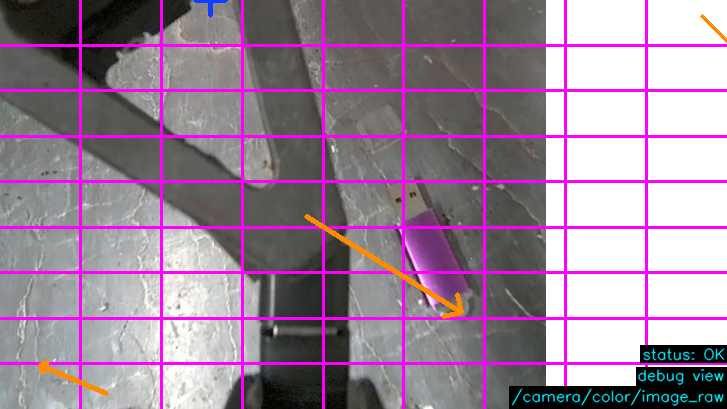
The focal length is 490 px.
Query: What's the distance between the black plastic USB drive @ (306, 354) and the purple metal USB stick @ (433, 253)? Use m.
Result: 0.11 metres.
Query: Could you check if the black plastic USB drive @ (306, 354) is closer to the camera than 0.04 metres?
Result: No.
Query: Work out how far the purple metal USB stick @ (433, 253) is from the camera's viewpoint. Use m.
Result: 0.19 metres.
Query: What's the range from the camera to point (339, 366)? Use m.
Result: 0.10 metres.
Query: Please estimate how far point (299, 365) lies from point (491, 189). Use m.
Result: 0.13 metres.
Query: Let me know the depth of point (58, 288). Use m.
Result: 0.23 metres.
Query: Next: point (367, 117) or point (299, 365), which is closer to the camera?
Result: Point (299, 365).
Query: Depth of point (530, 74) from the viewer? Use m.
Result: 0.20 metres.
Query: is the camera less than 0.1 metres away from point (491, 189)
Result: No.
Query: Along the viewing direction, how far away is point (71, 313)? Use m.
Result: 0.23 metres.
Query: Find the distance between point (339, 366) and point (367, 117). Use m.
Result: 0.13 metres.
